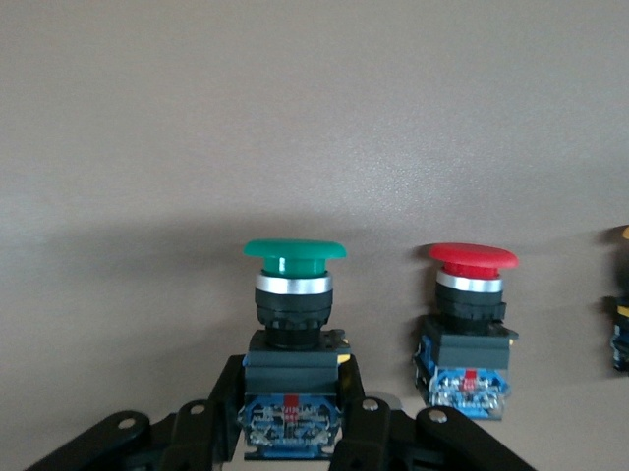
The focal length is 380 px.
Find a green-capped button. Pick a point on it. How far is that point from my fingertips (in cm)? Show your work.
Where the fingertips would meet: pixel (291, 375), depth ≈ 16.4 cm
Green-capped button: pixel (289, 257), depth ≈ 13.0 cm
Forward = object depth − fingertip depth = 13.0 − 16.4 = -3.4 cm
Right of the fingertips ≈ 0.2 cm
Down from the fingertips ≈ -5.3 cm
Distance = √(forward² + right² + down²) = √((-3.4)² + 0.2² + (-5.3)²) = 6.3 cm
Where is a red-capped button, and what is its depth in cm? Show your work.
Location: (468, 260)
Opposite edges: (432, 256), (516, 266)
Apparent size = √((516 − 432)² + (266 − 256)²) = 85 px
True size ≈ 3.6 cm
Distance from the camera = focal length × true size ÷ apparent size = 380 × 3.6 ÷ 85 = 16.1 cm
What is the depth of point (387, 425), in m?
0.11
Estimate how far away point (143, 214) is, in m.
0.19
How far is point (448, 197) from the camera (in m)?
0.19
